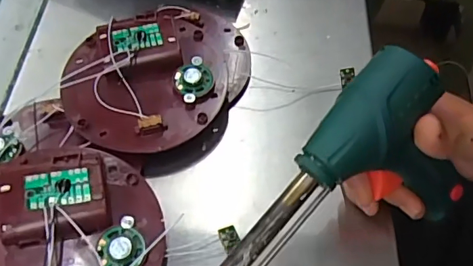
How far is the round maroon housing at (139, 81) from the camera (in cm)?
36.5
